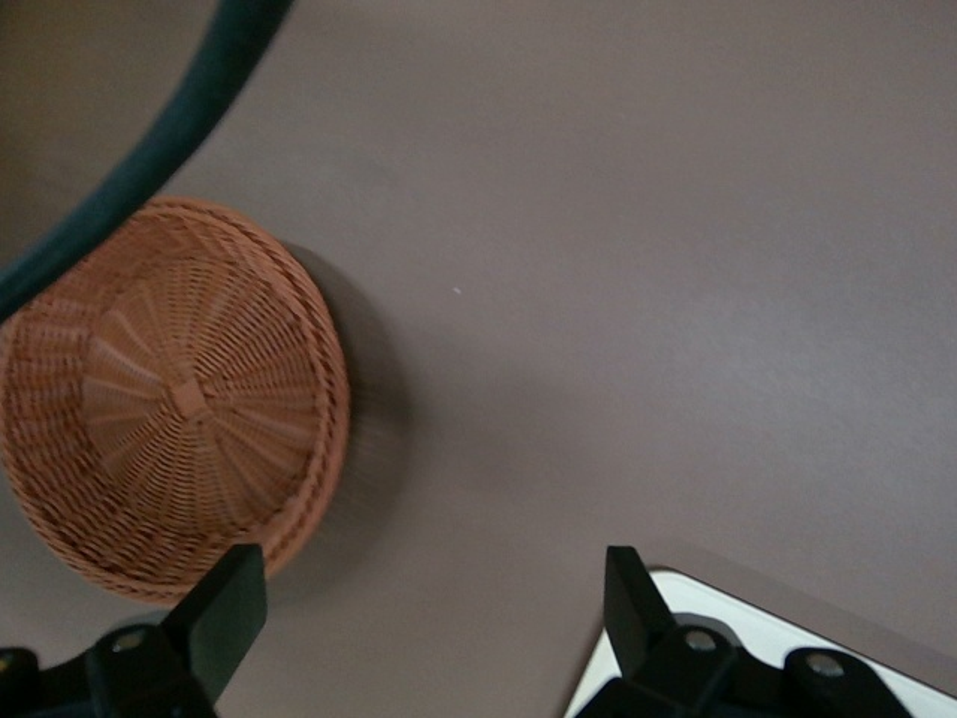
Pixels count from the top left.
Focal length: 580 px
(1) Tell me whether the jaws would still fall short of the basket at (174, 388) once pushed 20cm along their axis.
1) No
2) Yes
Solution: 2)
(2) Which way is the basket at (174, 388) from the gripper, left or right?
1) left
2) right
Solution: 1)
